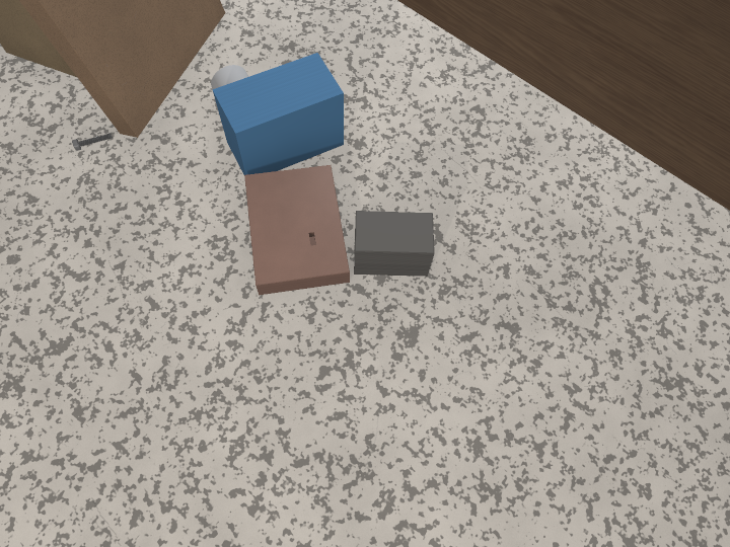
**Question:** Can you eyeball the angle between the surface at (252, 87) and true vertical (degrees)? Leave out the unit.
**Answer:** 90

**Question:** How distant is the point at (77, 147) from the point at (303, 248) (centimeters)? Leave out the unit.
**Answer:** 22.2

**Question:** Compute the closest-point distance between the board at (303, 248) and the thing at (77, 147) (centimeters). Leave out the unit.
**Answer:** 12.8

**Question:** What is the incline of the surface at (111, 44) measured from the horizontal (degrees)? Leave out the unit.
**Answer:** 77

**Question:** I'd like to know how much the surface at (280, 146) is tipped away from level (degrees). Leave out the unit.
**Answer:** 90

